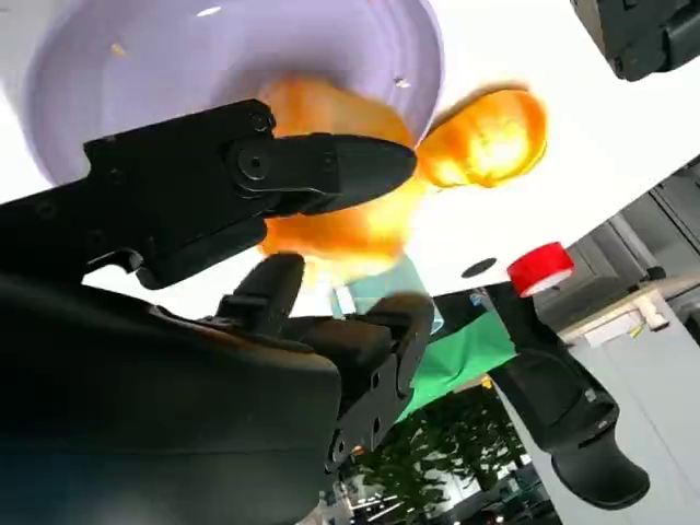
The plate at (164, 55) sits 18.8 centimetres from the camera.
The estimated depth of pixel (640, 93) from the camera is 36.9 centimetres.
From the look of it, pixel (586, 372) is 134.6 centimetres from the camera.
In the depth comparison of pixel (107, 114) and pixel (675, 191), the closer one is pixel (107, 114).
Looking at pixel (657, 27) and pixel (678, 463), what sits nearer the lens is pixel (657, 27).
The distance between the camera and pixel (432, 108) comes out to 24.7 centimetres.
Pixel (675, 191) and the plate at (164, 55) are 262.5 centimetres apart.
Measured in 3D, the distance from pixel (678, 463) to pixel (432, 108) is 251.0 centimetres.
